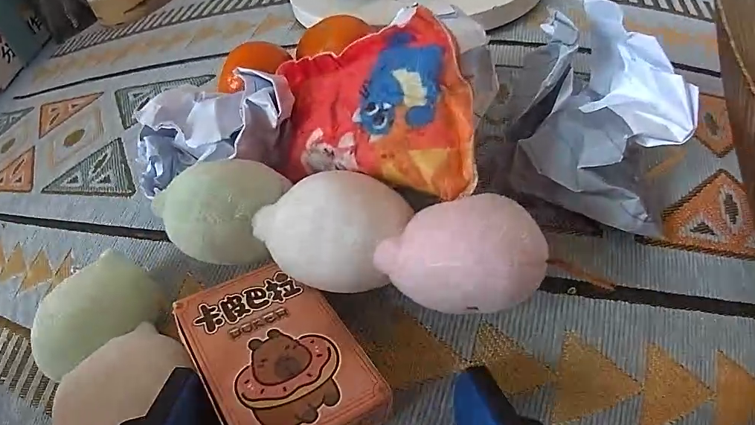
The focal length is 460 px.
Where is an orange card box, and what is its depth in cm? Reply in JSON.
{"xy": [291, 382], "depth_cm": 11.3}
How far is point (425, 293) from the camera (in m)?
0.102
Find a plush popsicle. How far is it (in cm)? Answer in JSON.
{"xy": [477, 251], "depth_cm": 9.4}
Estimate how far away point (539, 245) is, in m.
0.095
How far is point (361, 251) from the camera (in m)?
0.110
